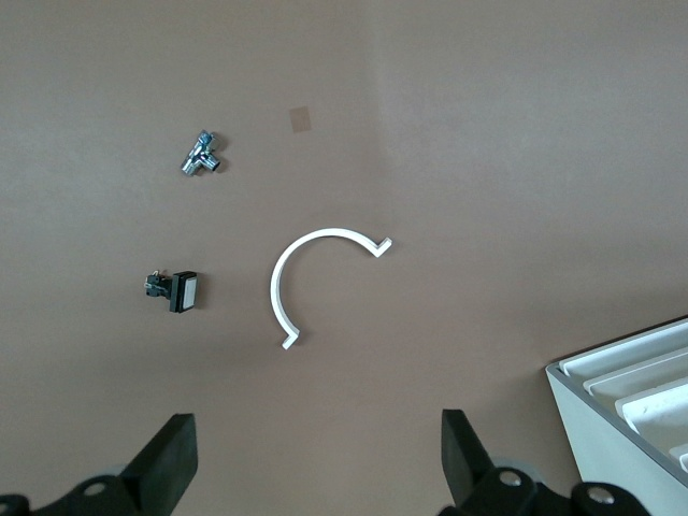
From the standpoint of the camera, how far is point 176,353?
0.575 meters

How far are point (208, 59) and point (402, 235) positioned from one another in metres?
0.332

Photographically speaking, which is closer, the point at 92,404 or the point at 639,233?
the point at 639,233

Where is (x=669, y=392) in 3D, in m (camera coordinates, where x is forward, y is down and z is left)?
(0.423, 0.133, -0.330)

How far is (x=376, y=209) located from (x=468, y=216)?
0.120 m

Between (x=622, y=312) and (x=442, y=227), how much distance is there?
0.275 m

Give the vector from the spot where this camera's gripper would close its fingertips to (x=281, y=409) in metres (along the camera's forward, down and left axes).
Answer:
(0.422, 0.144, 0.083)

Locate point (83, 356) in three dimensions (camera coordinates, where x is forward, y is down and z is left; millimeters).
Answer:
(576, 131, 369)

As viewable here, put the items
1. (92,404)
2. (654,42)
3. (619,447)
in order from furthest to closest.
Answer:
(92,404)
(654,42)
(619,447)

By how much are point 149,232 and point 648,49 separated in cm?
67.5

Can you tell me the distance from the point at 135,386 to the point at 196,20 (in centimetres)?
49.2

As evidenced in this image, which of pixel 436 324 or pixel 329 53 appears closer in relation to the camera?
pixel 329 53

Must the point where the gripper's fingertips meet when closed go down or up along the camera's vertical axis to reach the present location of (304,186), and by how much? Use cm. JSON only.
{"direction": "up", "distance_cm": 16.1}

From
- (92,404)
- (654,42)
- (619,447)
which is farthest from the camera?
(92,404)

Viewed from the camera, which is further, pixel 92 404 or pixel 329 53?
pixel 92 404

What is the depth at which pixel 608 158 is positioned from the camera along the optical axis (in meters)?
0.532

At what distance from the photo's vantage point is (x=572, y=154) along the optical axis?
1.746 feet

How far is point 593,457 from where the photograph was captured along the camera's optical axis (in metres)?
0.504

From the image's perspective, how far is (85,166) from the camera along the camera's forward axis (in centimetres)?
53.8

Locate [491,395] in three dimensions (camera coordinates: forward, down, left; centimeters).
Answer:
(58.1, 18.5, -20.2)

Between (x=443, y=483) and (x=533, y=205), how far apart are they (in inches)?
16.24

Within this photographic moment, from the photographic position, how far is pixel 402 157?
534mm

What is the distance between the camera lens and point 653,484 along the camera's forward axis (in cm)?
38.0

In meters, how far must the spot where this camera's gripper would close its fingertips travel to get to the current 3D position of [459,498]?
0.060

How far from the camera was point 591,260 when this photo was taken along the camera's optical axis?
55.2cm

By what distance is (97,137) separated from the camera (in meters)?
0.533

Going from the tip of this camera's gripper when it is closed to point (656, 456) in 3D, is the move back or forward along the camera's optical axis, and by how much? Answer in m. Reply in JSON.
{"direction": "forward", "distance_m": 0.203}
